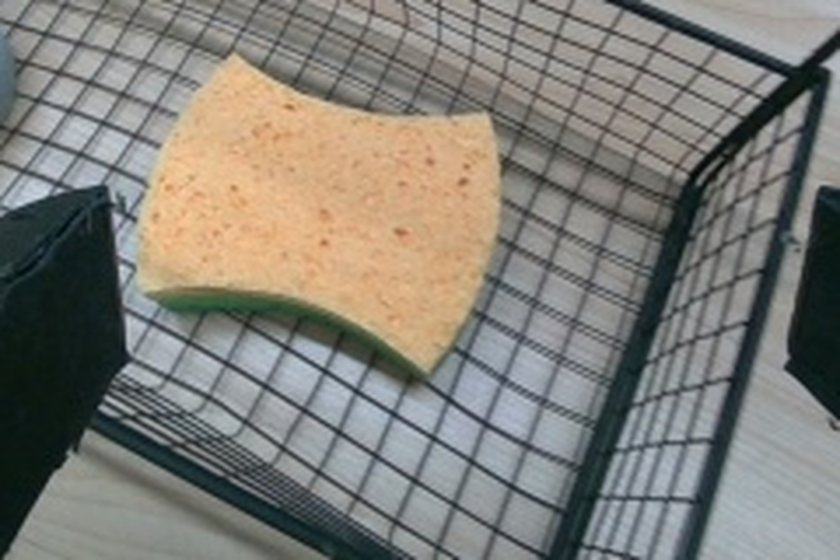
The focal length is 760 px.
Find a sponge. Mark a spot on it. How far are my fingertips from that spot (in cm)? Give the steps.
Where the fingertips would meet: at (450, 226), depth ≈ 11.2 cm
Sponge: at (323, 215), depth ≈ 21.5 cm
Ahead = object depth - fingertip depth = 21.5 - 11.2 = 10.3 cm
Right of the fingertips ≈ -2.7 cm
Down from the fingertips ≈ 0.4 cm
Total distance = √(ahead² + right² + down²) = √(10.3² + (-2.7)² + 0.4²) = 10.7 cm
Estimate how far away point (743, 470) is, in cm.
21.7
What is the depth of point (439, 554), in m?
0.206
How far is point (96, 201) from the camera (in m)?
0.086
